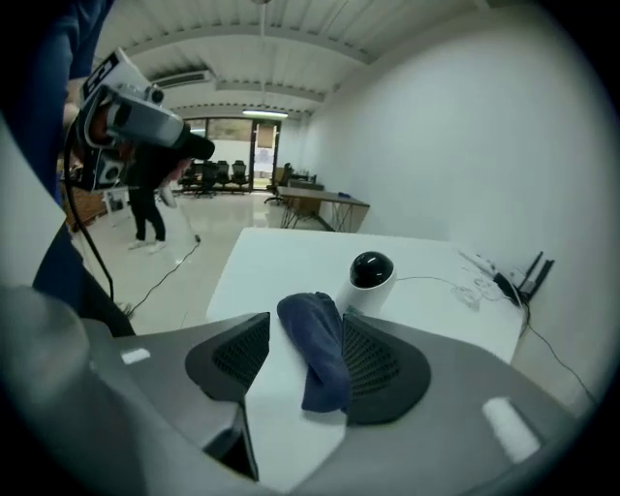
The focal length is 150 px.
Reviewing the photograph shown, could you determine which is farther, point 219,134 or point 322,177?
point 219,134

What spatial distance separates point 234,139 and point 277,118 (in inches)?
54.56

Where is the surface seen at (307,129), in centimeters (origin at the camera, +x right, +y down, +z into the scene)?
(-2.4, -312.0, 340.0)

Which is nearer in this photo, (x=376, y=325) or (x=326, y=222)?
(x=376, y=325)

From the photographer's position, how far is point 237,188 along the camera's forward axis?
13.051 ft

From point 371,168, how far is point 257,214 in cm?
210.9

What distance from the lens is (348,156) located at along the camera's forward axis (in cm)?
177.6

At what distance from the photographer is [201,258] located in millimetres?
1360

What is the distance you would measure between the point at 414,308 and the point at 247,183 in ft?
15.477

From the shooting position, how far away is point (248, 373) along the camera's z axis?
0.224 ft

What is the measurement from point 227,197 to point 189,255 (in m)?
2.782

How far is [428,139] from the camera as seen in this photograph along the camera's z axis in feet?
2.470

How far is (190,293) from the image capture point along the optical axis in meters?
0.973

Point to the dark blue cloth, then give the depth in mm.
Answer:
(315, 354), 120 mm

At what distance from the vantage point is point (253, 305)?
201 millimetres

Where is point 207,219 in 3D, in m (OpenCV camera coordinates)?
(-1.738, -0.418, 2.224)

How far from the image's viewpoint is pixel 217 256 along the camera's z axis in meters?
1.445
